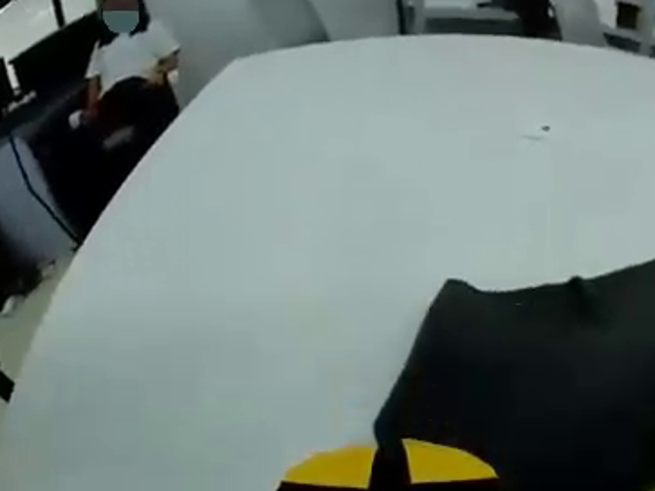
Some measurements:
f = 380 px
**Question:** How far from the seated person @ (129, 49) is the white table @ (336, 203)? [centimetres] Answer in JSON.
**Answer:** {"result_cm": 186.2}

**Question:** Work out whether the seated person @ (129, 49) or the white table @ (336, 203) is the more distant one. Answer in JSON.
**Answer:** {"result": "seated person"}

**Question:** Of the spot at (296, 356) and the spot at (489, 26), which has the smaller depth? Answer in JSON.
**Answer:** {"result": "spot at (296, 356)"}

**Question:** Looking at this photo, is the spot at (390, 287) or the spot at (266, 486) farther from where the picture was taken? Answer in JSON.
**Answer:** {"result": "spot at (390, 287)"}

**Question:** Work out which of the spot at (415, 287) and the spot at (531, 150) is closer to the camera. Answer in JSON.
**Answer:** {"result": "spot at (415, 287)"}

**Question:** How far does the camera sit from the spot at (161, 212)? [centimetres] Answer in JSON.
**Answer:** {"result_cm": 33.7}

